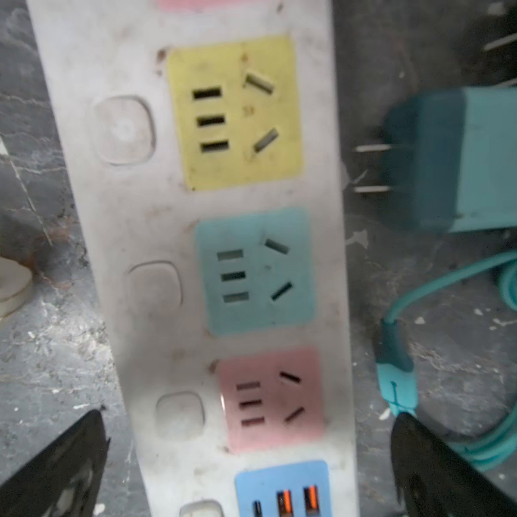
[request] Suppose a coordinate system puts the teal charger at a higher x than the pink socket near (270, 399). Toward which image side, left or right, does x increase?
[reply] right
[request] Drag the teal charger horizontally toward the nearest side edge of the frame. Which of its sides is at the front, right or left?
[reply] right
